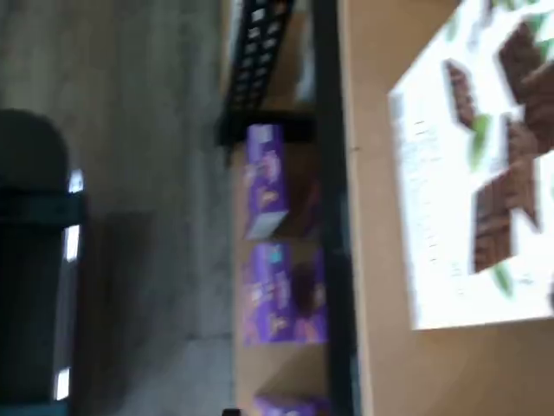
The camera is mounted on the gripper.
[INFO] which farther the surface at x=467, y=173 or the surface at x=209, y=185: The surface at x=209, y=185.
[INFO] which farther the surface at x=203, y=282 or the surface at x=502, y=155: The surface at x=203, y=282.
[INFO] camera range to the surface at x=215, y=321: 98.7cm.
